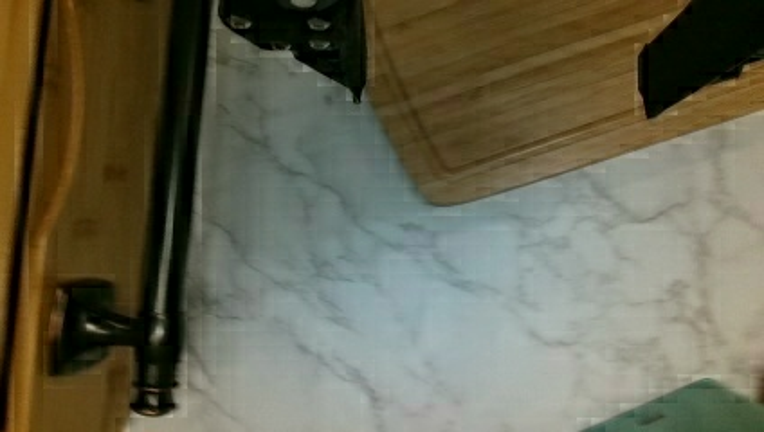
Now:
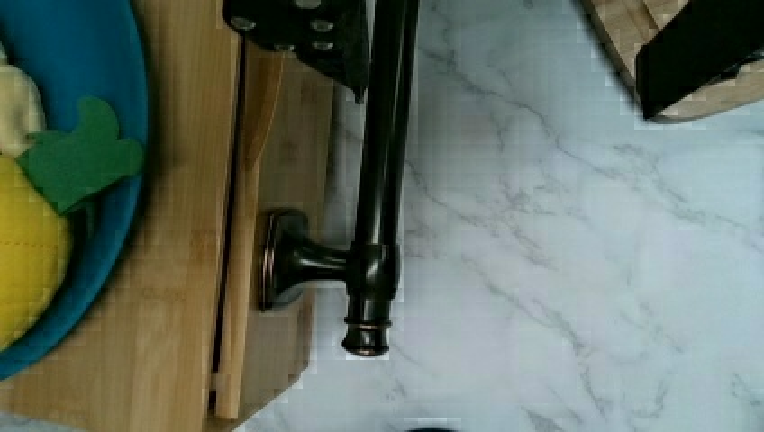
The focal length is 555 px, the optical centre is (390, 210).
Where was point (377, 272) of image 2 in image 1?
[161, 339]
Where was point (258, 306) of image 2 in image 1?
[45, 372]
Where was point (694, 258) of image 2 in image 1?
[466, 319]
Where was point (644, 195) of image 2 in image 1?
[425, 265]
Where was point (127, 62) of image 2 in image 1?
out of view
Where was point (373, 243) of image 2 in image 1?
[156, 313]
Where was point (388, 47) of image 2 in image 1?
[174, 143]
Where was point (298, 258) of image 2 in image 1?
[87, 327]
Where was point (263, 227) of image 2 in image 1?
[51, 299]
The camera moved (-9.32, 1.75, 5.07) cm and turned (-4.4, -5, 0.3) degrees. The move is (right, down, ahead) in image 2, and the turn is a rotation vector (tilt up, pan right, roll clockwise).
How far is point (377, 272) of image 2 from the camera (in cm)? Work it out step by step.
Match in image 1: (161, 339)
Lens distortion: small
With the camera's turn undone = (161, 339) rotated by (4.4, 5, -0.3) degrees = (219, 293)
Disparity in x = 219 - 377 = -158 px
Pixels from centre = 219 - 390 = -171 px
Depth = (focal length × move right - pixels from centre × move ahead) / disparity = (555 × (-9.32) - (-171) × 5.07) / (-158) = (-5172.6 - (-866.97)) / (-158) = -4305.63 / (-158) = 27.3 cm
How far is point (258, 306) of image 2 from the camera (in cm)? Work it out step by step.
Match in image 1: (45, 372)
Lens distortion: small
With the camera's turn undone = (45, 372) rotated by (4.4, 5, -0.3) degrees = (115, 322)
Disparity in x = 115 - 258 = -143 px
Pixels from centre = 115 - 390 = -275 px
Depth = (focal length × move right - pixels from centre × move ahead) / disparity = (555 × (-9.32) - (-275) × 5.07) / (-143) = (-5172.6 - (-1394.25)) / (-143) = -3778.35 / (-143) = 26.4 cm
